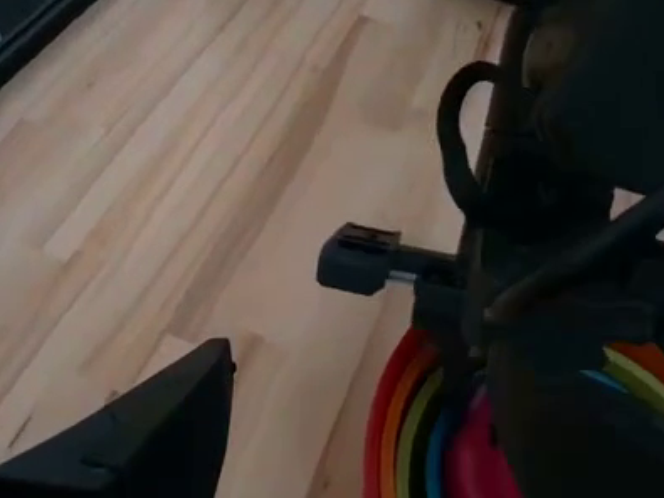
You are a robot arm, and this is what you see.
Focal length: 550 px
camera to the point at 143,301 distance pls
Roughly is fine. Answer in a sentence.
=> In camera coordinates, the point at 143,301 has a depth of 401 mm.
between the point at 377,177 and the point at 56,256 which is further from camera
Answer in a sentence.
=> Looking at the point at 377,177 and the point at 56,256, the one further back is the point at 377,177.
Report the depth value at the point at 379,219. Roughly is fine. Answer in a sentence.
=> The point at 379,219 has a depth from the camera of 472 mm.
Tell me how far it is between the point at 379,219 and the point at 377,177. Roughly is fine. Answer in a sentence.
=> The real-world distance between the point at 379,219 and the point at 377,177 is approximately 46 mm.
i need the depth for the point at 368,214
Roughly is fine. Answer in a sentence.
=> From the look of it, the point at 368,214 is 474 mm from the camera.
